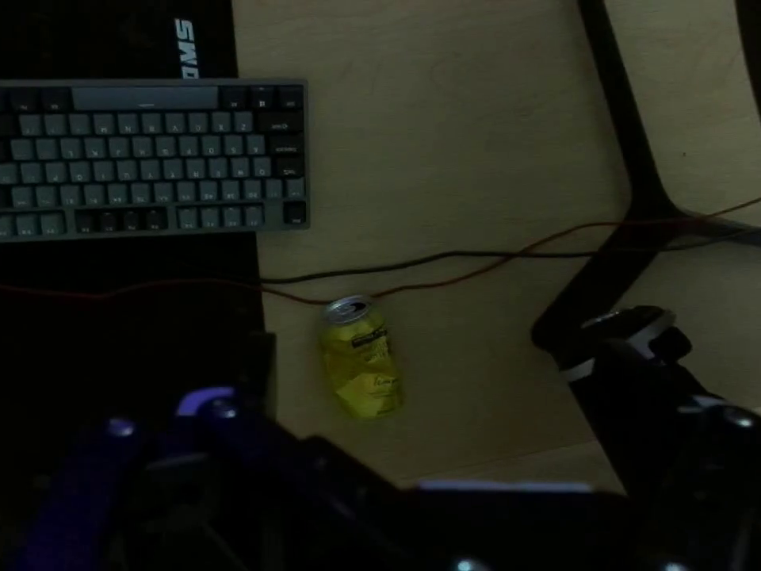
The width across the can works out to 7.1 cm.
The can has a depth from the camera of 57.0 cm.
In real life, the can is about 12.6 cm long.
